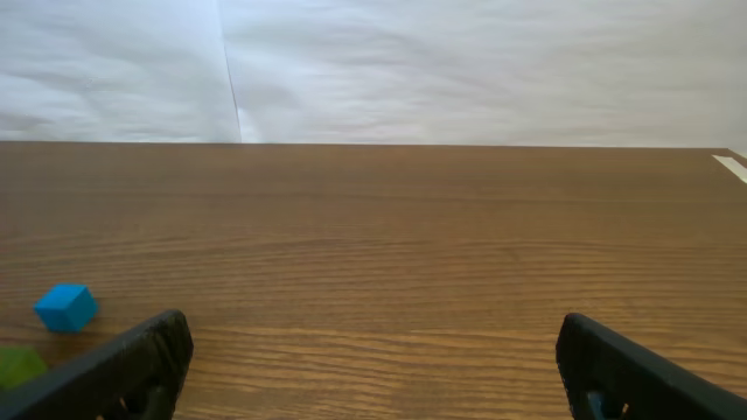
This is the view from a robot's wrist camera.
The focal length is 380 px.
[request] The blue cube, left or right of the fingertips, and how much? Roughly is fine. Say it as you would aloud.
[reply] Ten inches to the left
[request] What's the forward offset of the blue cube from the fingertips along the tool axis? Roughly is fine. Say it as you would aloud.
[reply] Six inches
